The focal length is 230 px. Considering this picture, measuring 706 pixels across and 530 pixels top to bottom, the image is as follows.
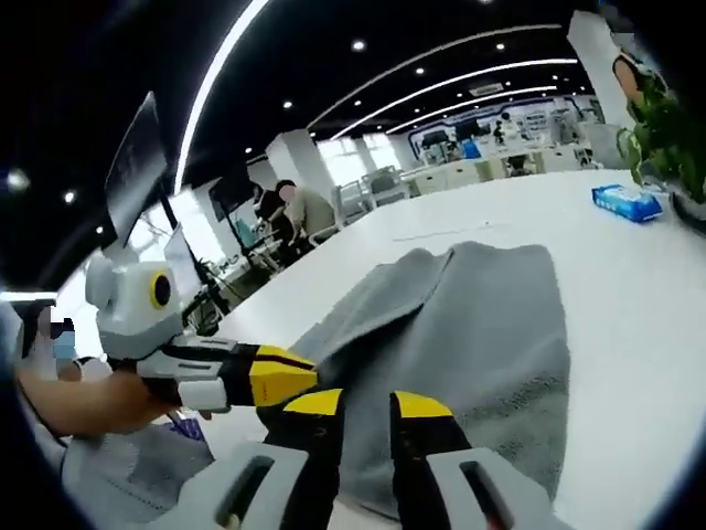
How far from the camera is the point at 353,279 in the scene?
0.470 m

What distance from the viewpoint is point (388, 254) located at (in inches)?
20.58

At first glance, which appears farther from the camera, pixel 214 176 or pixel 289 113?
pixel 214 176

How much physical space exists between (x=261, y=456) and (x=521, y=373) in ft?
0.563

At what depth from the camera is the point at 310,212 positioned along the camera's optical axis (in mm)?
2007

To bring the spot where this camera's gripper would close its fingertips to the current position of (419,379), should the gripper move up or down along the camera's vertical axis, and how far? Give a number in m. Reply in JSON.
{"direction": "down", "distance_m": 0.025}

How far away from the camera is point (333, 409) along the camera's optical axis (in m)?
0.080

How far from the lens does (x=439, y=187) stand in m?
2.404

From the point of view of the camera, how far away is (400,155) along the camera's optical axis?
5727 millimetres

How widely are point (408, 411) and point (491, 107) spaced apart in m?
7.065

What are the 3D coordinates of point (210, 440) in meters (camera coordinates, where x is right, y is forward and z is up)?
(-0.195, 0.198, -0.200)

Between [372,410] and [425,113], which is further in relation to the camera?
[425,113]

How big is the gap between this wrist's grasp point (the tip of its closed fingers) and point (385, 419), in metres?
0.063

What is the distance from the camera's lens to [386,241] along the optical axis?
0.628m

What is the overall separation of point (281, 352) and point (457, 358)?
0.143 m

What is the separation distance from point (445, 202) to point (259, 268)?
1.818 meters

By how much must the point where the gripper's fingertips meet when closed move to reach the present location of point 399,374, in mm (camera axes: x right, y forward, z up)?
(20, 63, -25)

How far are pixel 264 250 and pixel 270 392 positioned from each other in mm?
2199

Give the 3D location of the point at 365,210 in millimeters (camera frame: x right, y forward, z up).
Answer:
(29, 2842, 909)

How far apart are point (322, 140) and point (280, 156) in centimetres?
158.1

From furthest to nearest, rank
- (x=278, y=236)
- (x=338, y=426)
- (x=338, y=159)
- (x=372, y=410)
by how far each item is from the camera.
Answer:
(x=338, y=159)
(x=278, y=236)
(x=372, y=410)
(x=338, y=426)

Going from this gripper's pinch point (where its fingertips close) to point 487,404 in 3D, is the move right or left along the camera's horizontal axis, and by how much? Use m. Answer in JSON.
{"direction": "right", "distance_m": 0.075}

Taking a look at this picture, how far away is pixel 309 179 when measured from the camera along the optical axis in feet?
12.371

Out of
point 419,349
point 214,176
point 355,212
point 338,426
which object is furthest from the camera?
point 214,176

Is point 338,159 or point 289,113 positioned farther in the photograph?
point 338,159

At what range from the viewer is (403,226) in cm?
68.8

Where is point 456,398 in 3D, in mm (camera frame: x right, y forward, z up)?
(69, 148, -86)
